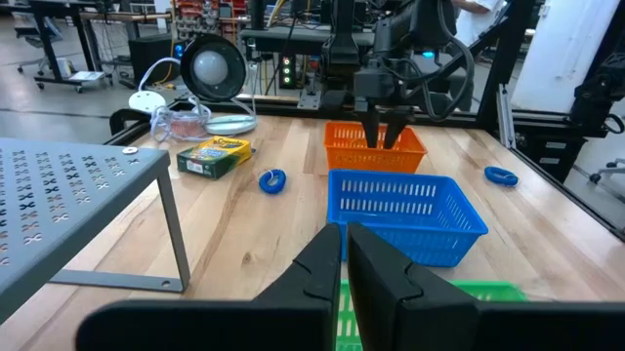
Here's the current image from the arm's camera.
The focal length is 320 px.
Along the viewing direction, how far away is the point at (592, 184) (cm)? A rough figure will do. About 264 centimeters.
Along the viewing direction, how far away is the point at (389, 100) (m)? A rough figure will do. Depth: 0.46 meters.
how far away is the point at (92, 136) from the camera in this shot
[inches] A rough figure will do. It's 104 inches away.
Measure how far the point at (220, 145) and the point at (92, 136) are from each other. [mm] My estimate is 2755 millimeters.
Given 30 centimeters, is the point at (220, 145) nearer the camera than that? no
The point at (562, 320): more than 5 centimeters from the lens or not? no
